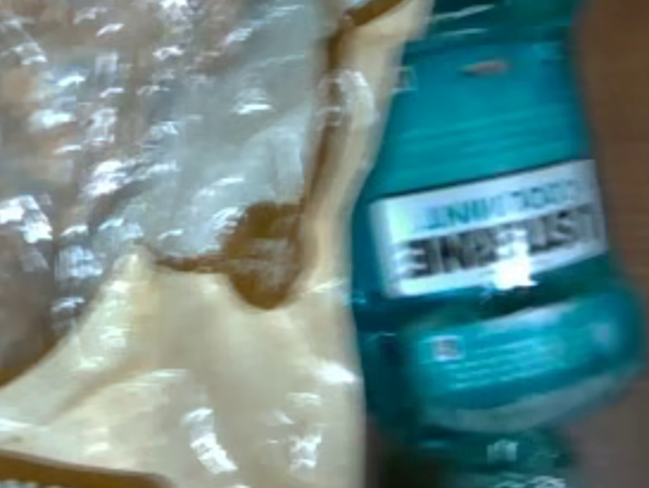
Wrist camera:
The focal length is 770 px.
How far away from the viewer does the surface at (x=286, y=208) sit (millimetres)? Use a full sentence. The range from the camera to the surface at (x=286, y=208) is 202 mm.
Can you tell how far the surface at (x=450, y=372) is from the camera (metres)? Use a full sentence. The camera is separated from the surface at (x=450, y=372) by 0.193 m.
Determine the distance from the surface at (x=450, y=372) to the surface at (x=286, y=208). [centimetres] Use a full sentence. As the crow flies, the surface at (x=450, y=372) to the surface at (x=286, y=208) is 5.5 cm.
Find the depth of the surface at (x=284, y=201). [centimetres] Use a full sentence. In this image, the depth of the surface at (x=284, y=201) is roughly 20.2 cm.
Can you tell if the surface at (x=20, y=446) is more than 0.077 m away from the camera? yes
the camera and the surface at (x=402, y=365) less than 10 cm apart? no
